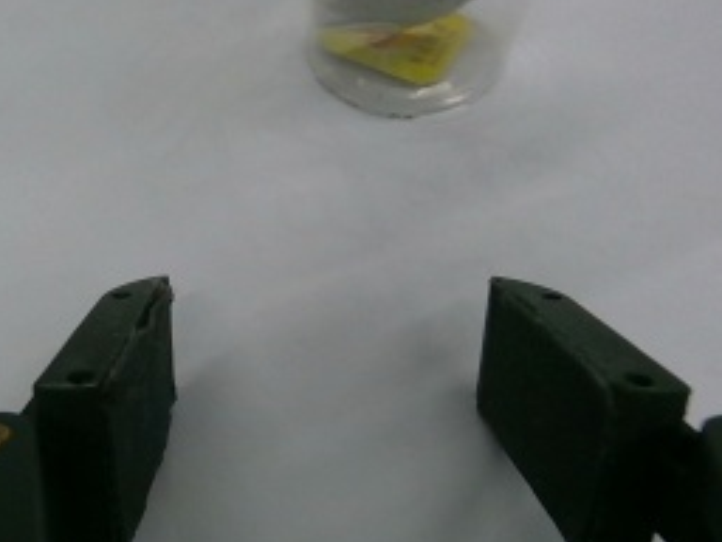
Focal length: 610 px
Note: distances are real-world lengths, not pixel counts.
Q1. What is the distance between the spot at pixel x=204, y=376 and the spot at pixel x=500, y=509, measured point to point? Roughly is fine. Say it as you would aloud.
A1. Two inches.

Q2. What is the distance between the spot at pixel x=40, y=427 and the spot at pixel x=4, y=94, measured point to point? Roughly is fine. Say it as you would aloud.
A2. Five inches.

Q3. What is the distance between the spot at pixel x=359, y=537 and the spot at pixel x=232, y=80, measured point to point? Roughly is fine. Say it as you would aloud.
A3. Four inches.

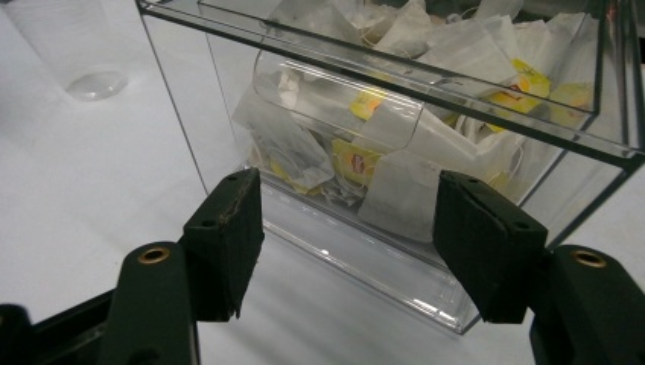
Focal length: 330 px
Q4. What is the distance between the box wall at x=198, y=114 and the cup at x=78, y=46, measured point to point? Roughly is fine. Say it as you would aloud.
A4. Six inches.

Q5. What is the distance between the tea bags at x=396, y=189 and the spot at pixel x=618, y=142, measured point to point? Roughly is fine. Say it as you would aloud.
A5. Three inches.

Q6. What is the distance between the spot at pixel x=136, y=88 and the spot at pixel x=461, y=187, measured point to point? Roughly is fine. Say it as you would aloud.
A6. Eleven inches.

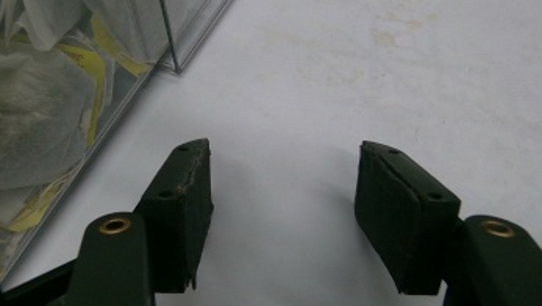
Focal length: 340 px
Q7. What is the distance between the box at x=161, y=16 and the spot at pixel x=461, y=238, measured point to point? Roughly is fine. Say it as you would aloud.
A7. Four inches.

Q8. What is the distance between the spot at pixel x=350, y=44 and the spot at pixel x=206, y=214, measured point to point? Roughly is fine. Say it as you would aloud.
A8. Four inches.

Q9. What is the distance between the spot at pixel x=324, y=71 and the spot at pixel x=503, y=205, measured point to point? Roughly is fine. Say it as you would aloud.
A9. Three inches.

